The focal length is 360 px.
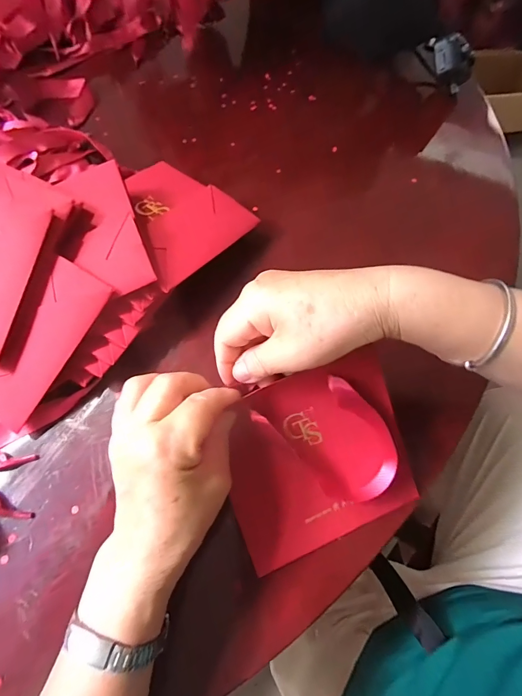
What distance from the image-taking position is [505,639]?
306mm

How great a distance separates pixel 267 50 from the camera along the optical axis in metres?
0.73

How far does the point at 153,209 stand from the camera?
0.37m

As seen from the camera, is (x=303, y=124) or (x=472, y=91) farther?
(x=472, y=91)

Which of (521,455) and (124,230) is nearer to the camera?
(124,230)

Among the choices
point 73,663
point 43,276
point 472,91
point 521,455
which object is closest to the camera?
point 73,663

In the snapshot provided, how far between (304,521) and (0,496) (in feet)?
0.78

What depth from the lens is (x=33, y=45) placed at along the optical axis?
543 millimetres

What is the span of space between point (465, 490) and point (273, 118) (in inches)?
24.30

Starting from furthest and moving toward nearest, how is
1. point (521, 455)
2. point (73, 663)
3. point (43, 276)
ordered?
point (521, 455) > point (43, 276) > point (73, 663)

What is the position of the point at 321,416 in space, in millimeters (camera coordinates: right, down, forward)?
(46, 53, 275)

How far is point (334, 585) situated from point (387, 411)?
0.13 m

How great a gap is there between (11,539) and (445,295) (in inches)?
13.52

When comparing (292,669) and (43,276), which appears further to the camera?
(292,669)

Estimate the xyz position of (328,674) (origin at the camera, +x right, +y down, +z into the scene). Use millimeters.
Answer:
(79, 385, 425)

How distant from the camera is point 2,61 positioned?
531 mm

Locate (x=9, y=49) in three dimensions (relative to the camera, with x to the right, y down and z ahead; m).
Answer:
(-0.371, -0.440, 0.531)

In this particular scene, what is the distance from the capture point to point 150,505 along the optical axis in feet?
0.66

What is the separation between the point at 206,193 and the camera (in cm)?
38.5

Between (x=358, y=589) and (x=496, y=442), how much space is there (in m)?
0.29

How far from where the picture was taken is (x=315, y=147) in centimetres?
47.8

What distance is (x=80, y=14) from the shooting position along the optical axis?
0.55 m

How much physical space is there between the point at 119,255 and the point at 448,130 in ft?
1.70
